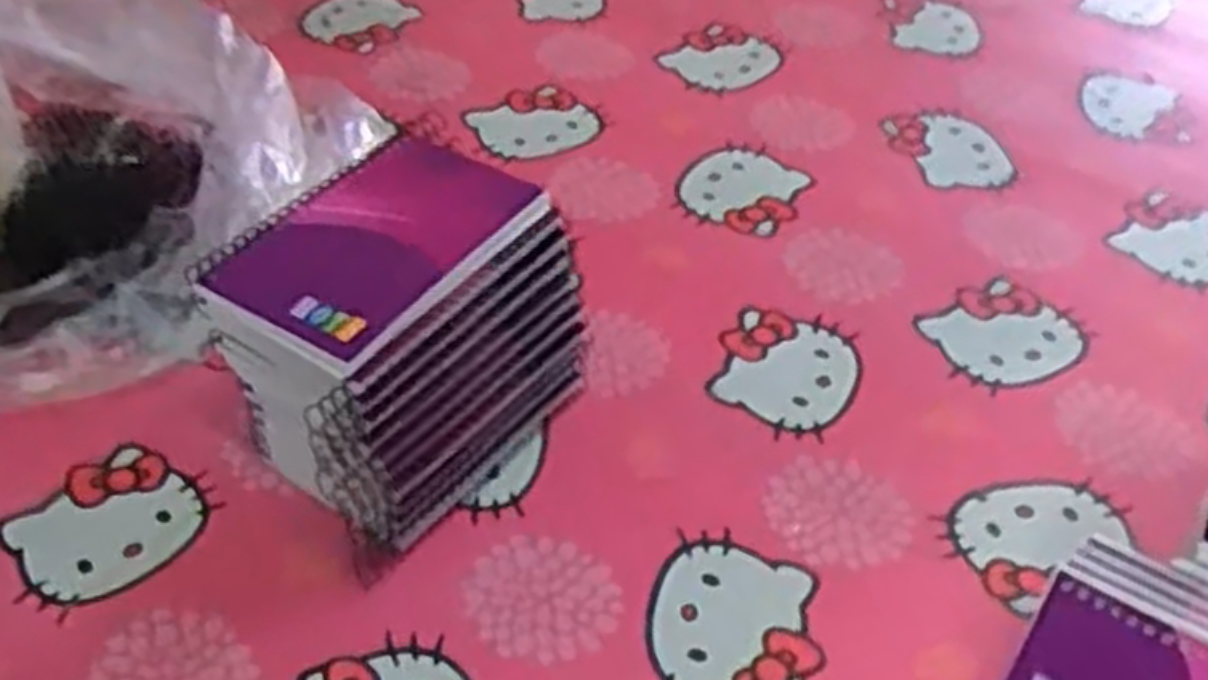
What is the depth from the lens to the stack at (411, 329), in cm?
55.4
